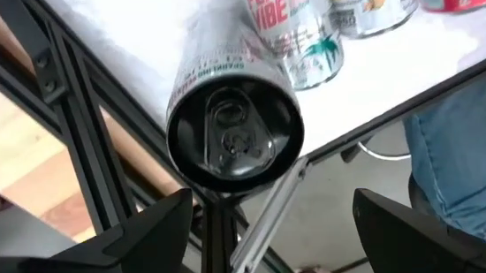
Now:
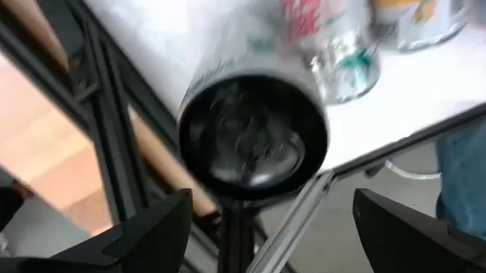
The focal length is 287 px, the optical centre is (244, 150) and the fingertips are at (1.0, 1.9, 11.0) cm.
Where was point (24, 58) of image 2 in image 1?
out of view
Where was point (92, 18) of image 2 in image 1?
[54, 20]
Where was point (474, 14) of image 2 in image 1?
[421, 0]
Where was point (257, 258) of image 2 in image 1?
[240, 245]
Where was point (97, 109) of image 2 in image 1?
[68, 111]
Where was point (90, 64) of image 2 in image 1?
[57, 65]
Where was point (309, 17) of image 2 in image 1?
[276, 6]
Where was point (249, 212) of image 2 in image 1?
[230, 202]
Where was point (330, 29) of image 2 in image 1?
[295, 18]
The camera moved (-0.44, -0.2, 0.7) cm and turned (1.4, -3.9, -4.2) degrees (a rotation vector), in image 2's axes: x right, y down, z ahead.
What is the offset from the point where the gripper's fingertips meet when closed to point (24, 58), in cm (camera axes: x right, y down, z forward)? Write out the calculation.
Same point in image 1: out of view, so can't triangulate
Estimated depth ≈ 23.0 cm
Right of the camera ≈ -17.9 cm
Down from the camera ≈ -7.5 cm
Offset = (right, down, depth) - fingertips = (-17.9, -7.5, 23.0) - (1.0, 1.9, 11.0) = (-18.9, -9.4, 12.0) cm
Between the fingers? no
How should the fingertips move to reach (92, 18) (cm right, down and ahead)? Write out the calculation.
Same point in image 1: (54, 20)
Lens distortion: small
With the camera's turn undone = (54, 20) rotated by (-1.4, 3.9, 4.2) degrees = (92, 21)
Disparity in y = 21 - 18 = 3 px, too small to triangulate
Estimated depth ≈ 22.3 cm
Right of the camera ≈ -12.0 cm
Down from the camera ≈ -10.3 cm
Offset = (right, down, depth) - fingertips = (-12.0, -10.3, 22.3) - (1.0, 1.9, 11.0) = (-13.0, -12.2, 11.3) cm
Between the fingers? no
